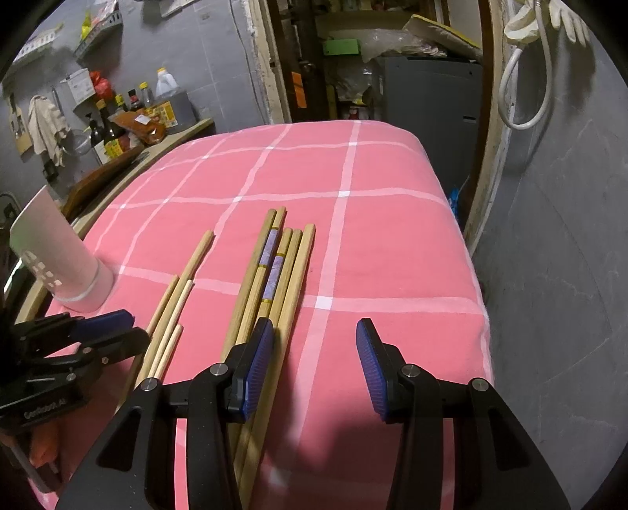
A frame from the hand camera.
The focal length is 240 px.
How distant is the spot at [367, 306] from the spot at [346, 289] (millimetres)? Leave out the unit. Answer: 18
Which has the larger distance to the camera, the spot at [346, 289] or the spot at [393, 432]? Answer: spot at [346, 289]
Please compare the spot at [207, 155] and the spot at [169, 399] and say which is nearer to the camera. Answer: spot at [169, 399]
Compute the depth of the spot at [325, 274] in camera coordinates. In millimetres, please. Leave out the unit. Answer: 156
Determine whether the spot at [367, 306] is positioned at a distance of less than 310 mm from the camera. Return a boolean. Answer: true
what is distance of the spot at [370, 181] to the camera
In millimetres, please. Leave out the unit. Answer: 208
